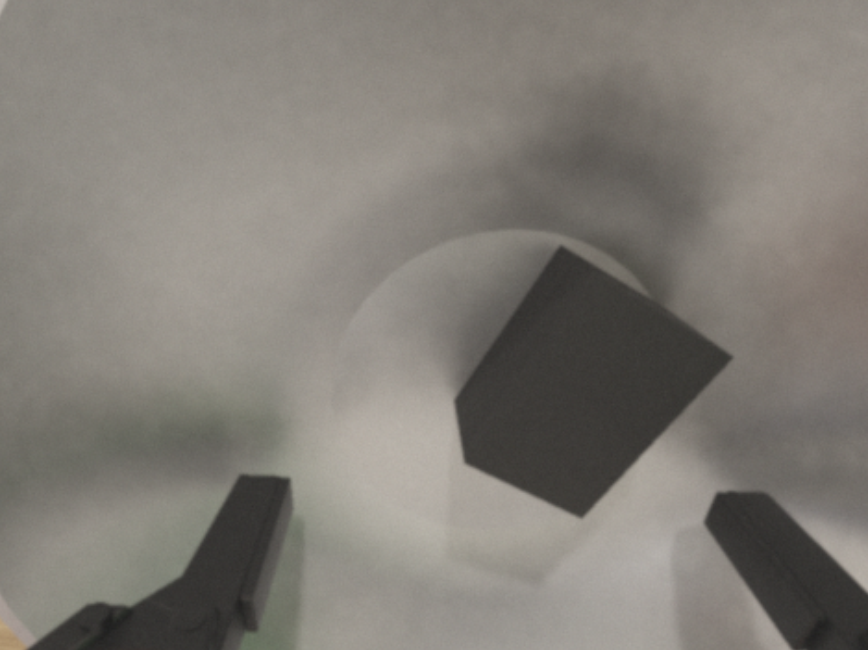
Robot, how far forward along the approach axis is the bowl located at (356, 260) from your fingertips? Answer in a sentence.
Projected onto the approach axis, the distance from the fingertips to the bowl located at (356, 260) comes to 1.6 centimeters.

Forward distance along the tool axis, fingertips to pixel (820, 262)? Answer in a sentence.
The gripper's remaining advance to be level with pixel (820, 262) is 0.7 centimeters.

Camera frame question: should the TCP go up or down to point at the block located at (580, 386)? Answer in a sentence.
Going by the hand-eye camera, the hand must shift toward the block located at (580, 386) up.

Should the hand be moved left or right to match up with the bowl located at (356, 260)? Answer in a sentence.
The side of the gripper that the bowl located at (356, 260) is on is the left.

